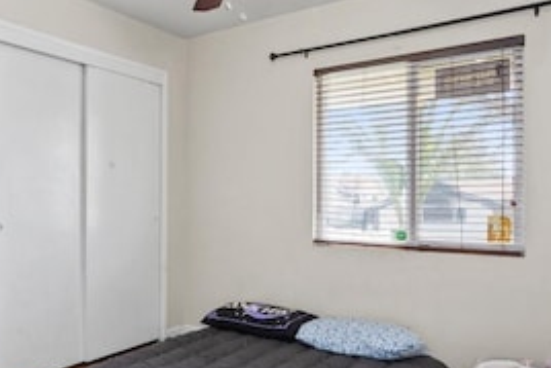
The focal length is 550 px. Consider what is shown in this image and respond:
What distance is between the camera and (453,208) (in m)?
3.47

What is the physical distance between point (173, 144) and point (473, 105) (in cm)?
210

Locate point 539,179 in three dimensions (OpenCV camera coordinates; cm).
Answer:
(134, -1, 327)

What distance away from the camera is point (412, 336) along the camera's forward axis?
10.8ft

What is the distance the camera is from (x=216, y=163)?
425 cm

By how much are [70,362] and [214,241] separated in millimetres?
1429

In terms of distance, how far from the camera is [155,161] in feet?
13.4

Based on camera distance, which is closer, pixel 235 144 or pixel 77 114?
pixel 77 114

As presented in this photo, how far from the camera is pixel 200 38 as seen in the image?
4370 mm

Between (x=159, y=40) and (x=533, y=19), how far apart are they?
2396mm

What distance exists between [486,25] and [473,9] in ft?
0.39

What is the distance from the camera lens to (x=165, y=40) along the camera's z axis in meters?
4.19

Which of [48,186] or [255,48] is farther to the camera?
[255,48]

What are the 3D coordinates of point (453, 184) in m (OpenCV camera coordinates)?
(0.98, 0.01, 3.47)

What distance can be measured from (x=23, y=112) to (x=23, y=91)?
122 millimetres

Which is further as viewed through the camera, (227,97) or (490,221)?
(227,97)

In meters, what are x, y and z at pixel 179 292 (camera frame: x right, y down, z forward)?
(-0.81, 0.89, 4.34)

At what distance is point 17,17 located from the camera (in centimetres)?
296

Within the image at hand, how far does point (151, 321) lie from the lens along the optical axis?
4050mm

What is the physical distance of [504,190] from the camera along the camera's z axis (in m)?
3.35

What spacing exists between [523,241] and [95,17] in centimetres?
291
